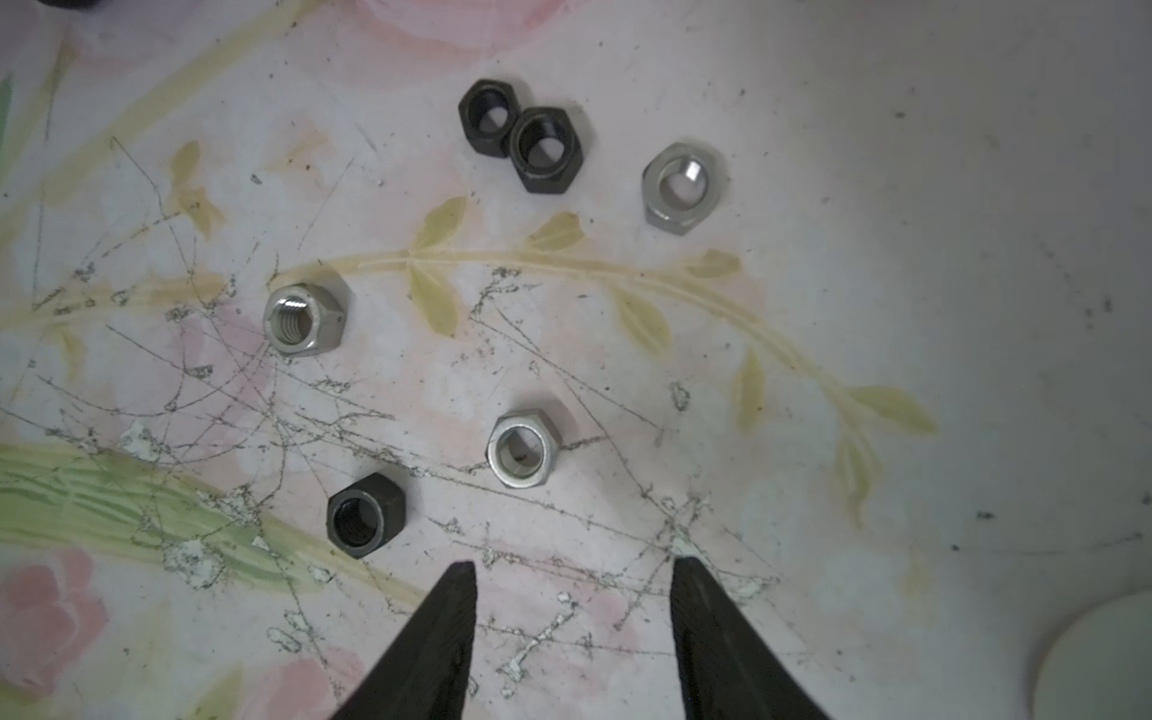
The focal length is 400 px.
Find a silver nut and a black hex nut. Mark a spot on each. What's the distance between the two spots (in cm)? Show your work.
Silver nut: pixel (525, 436), depth: about 14.9 cm
Black hex nut: pixel (489, 96), depth: about 14.6 cm
Offset across the image: about 11.6 cm
Depth offset = 14.9 - 14.6 = 0.3 cm
Total distance = sqrt(offset across the image^2 + depth offset^2) = sqrt(11.6^2 + 0.3^2) = 11.6 cm
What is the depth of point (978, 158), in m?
0.13
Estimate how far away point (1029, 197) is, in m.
0.13
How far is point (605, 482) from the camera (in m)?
0.15
